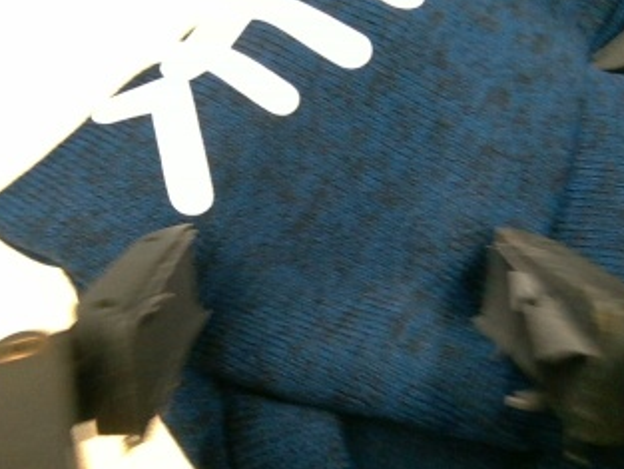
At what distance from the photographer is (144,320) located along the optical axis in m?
0.069

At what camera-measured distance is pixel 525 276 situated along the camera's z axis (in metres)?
0.083

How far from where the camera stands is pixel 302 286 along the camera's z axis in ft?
0.336

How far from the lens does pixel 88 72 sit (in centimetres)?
16.2

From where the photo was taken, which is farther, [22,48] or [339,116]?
[22,48]

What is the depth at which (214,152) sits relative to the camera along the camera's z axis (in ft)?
0.381

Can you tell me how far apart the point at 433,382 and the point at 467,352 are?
0.034ft

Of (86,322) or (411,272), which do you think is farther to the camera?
(411,272)

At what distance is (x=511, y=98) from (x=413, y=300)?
6.8 centimetres

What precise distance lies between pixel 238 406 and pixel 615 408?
7.0 centimetres

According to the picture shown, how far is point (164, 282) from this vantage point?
7.8cm

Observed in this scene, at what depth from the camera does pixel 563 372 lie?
0.073 meters

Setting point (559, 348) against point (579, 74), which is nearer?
point (559, 348)

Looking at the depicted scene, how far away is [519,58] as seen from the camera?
0.142 metres

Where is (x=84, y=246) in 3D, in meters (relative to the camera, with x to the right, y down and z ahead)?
(-0.056, 0.003, 0.104)

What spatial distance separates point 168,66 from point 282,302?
82 millimetres

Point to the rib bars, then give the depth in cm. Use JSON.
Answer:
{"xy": [190, 144], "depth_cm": 11.7}

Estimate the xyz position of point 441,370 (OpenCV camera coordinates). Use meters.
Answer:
(0.028, 0.029, 0.093)
